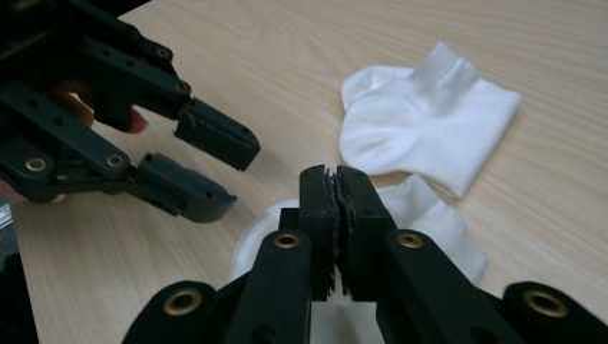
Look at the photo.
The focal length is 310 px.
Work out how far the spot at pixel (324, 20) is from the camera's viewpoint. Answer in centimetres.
29 cm

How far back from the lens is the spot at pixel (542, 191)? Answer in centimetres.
16 cm

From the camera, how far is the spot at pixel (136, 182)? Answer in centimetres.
12 cm

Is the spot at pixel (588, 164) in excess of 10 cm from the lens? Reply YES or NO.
YES

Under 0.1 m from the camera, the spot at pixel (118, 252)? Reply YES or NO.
NO

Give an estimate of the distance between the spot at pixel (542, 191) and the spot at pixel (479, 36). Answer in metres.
0.14 m

